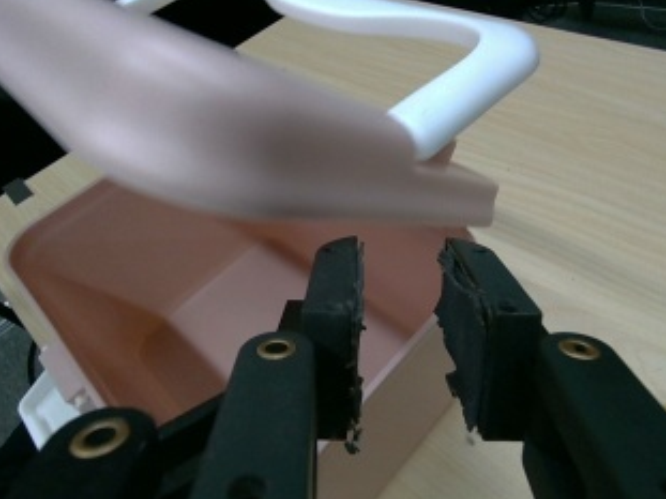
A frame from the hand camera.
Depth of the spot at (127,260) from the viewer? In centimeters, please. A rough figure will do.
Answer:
32 centimeters
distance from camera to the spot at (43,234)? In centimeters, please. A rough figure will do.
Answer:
27 centimeters
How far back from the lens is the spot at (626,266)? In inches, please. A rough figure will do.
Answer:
12 inches
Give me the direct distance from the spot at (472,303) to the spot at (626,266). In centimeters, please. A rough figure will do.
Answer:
30 centimeters
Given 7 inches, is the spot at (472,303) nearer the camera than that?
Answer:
yes
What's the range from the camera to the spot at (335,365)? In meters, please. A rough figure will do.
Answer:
0.08 meters
